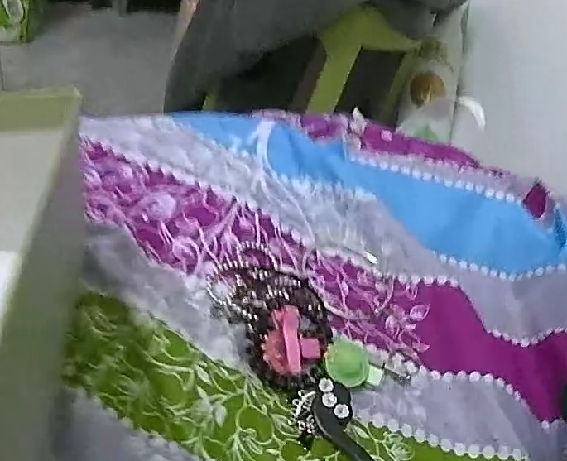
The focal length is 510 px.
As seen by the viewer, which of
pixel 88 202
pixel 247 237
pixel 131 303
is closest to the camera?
pixel 131 303

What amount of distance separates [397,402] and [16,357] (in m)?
0.206

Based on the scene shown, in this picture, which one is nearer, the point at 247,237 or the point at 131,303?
the point at 131,303

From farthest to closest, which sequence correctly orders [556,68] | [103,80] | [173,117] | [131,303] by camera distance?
[103,80], [556,68], [173,117], [131,303]

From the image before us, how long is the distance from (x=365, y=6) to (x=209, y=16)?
10.97 inches

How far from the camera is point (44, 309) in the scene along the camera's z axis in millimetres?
177

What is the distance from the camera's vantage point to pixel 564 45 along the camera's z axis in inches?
24.21

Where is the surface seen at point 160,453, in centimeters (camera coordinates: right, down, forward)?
(-5.9, 9.7, 21.1)

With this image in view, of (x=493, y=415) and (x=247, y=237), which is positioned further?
(x=247, y=237)

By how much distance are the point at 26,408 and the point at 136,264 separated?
12.9 centimetres

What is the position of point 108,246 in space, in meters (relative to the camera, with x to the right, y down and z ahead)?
(-0.099, 0.005, 0.277)

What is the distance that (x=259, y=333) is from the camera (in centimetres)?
25.9

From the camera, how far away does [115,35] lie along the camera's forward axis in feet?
4.427

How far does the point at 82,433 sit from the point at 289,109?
679 millimetres

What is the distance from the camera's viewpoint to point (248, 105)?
88.8cm

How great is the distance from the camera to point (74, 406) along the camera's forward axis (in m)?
0.209

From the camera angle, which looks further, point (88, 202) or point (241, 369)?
point (88, 202)

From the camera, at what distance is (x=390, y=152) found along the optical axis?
1.393ft

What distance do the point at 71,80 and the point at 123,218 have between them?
1.043 meters

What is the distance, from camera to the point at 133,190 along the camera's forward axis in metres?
0.314

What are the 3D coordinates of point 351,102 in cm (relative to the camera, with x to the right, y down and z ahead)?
(10.0, -20.6, 78.9)

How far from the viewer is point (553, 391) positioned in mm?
295

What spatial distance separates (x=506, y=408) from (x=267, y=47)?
59.8 centimetres
